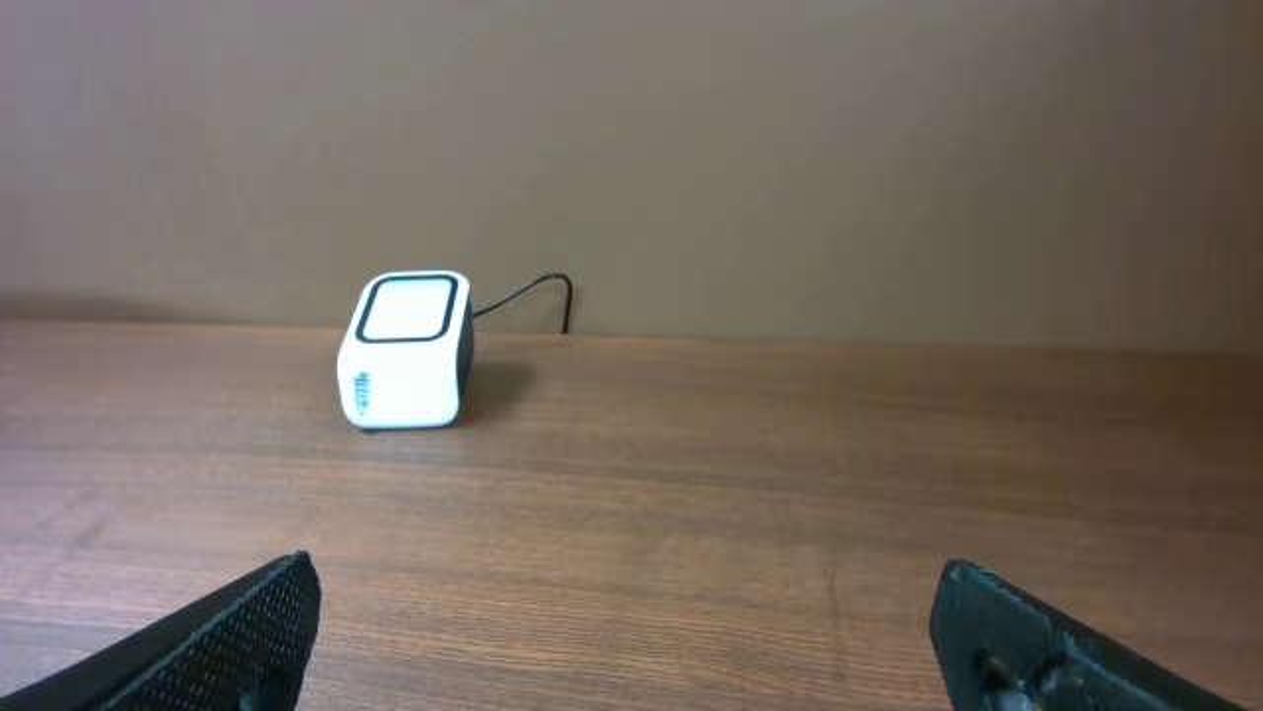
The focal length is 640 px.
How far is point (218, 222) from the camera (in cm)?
64.4
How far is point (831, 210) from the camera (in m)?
0.57
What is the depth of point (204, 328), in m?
0.68
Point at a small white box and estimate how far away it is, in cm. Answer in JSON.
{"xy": [405, 354], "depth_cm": 47.2}
